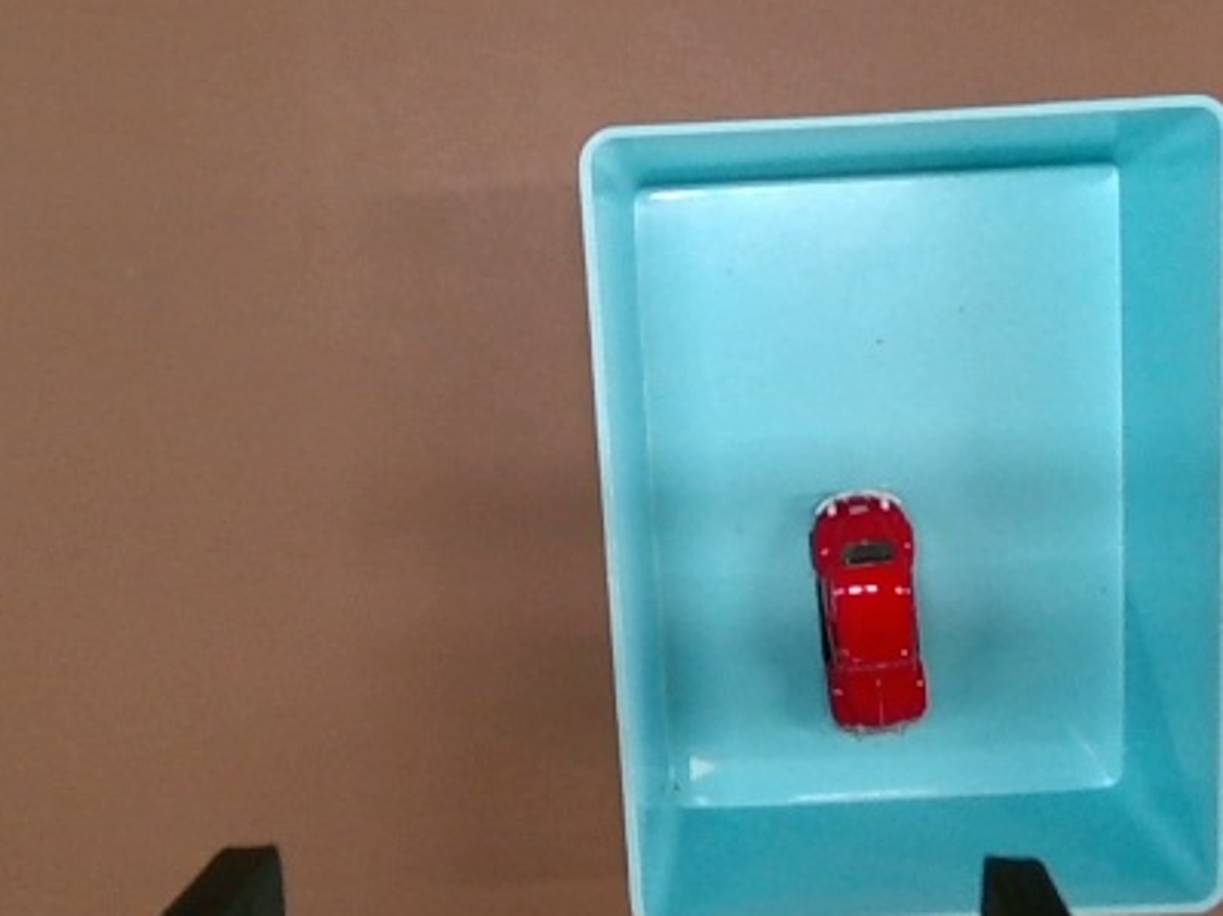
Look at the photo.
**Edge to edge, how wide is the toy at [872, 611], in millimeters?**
Around 43 mm across.

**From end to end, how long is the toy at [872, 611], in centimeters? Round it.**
My estimate is 11 cm.

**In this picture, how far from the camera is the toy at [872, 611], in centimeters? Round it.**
About 52 cm from the camera.

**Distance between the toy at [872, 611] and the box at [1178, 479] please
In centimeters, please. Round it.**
14 cm or so.

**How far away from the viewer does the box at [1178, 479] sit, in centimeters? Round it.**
50 cm or so.

